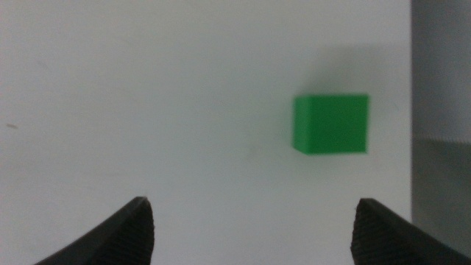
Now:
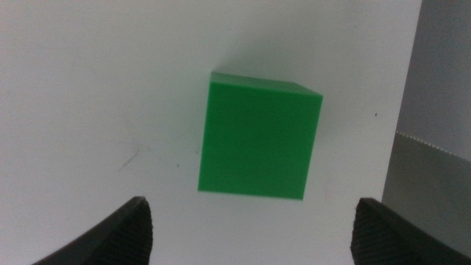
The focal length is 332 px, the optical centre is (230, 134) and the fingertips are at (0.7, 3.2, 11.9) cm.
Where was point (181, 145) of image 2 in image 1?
[279, 142]
